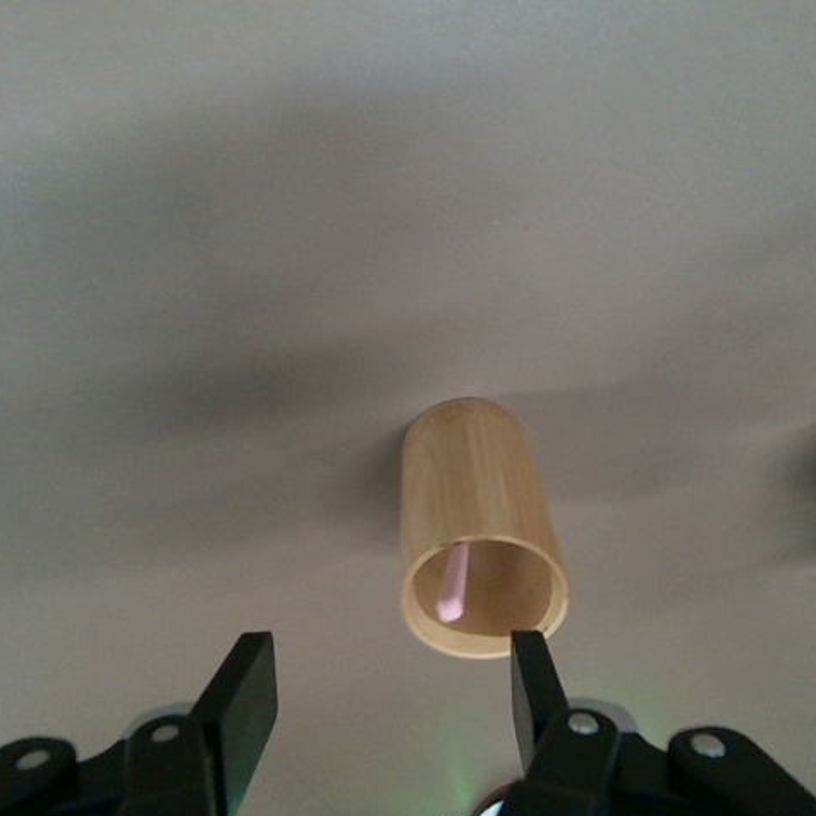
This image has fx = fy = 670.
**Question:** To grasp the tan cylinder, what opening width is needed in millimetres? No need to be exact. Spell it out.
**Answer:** seventy-four millimetres

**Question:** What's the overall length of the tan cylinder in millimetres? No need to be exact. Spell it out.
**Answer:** one hundred forty-four millimetres

